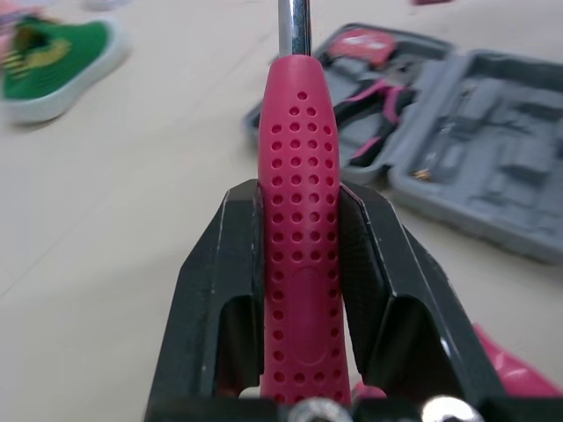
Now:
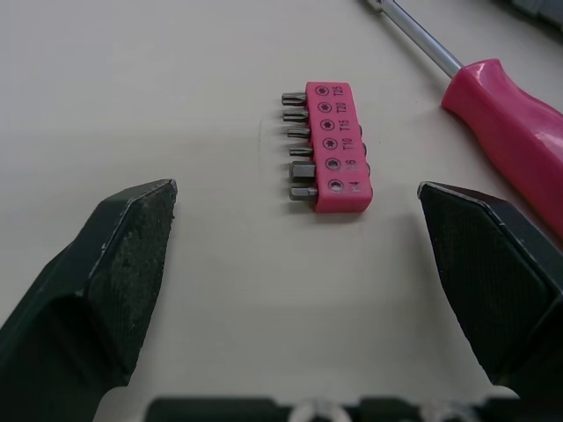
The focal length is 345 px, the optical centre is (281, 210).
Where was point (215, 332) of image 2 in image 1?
out of view
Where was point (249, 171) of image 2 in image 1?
out of view
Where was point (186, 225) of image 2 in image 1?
out of view
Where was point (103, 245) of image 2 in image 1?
on the gripper
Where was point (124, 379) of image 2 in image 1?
on the gripper
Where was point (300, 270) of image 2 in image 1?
out of view
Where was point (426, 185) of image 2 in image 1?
on the gripper
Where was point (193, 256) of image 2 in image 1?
out of view
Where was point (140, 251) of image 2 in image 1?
on the gripper
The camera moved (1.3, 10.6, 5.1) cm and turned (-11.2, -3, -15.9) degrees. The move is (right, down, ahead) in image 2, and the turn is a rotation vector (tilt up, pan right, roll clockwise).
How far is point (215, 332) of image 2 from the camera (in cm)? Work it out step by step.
Same point in image 1: out of view, so can't triangulate
Depth ≈ 9.0 cm
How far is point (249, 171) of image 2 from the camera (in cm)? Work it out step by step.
Same point in image 1: out of view, so can't triangulate
Depth ≈ 11.8 cm
